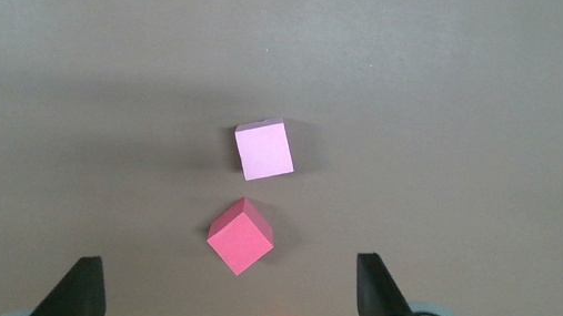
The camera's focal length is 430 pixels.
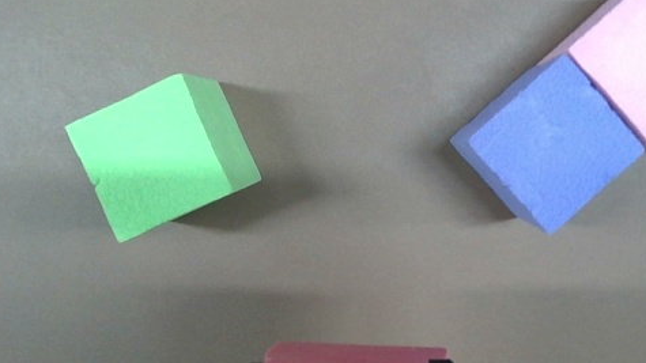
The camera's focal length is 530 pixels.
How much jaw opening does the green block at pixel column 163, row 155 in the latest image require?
7.5cm
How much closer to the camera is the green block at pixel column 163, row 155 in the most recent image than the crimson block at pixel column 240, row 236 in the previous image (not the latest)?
29.0cm
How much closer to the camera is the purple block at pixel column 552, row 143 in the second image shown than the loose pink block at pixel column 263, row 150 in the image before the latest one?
27.9cm
